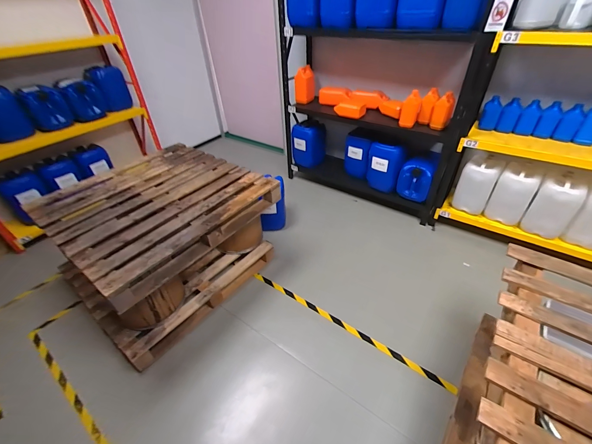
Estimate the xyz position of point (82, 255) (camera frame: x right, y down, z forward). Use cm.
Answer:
(-99.9, 15.7, 131.5)

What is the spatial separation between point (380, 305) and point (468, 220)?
98.9 cm

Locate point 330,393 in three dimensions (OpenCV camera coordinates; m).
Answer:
(0.185, 0.903, 1.482)

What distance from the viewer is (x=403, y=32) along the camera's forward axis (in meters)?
1.940

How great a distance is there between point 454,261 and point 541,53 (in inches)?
55.75

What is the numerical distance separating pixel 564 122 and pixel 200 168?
241.1 centimetres

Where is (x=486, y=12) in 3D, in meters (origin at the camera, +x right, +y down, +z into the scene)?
(1.068, -1.169, 1.571)

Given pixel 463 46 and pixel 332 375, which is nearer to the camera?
pixel 332 375

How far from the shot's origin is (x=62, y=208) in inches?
64.16

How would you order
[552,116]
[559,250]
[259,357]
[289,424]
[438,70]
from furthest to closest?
[438,70], [559,250], [552,116], [259,357], [289,424]

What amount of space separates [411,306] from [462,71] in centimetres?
180.4

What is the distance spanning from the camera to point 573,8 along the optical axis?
142.9 cm

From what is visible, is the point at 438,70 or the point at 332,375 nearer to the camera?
the point at 332,375

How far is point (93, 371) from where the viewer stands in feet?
5.172

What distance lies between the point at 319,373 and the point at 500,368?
927mm

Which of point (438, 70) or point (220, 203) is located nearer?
point (220, 203)

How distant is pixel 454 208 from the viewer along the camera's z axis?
2287 millimetres

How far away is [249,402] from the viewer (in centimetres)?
146.5

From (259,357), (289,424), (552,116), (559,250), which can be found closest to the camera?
(289,424)

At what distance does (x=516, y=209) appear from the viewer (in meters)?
2.034

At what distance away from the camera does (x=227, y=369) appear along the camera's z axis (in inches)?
63.19

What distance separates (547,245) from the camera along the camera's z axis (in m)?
1.976

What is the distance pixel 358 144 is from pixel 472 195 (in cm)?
101.2
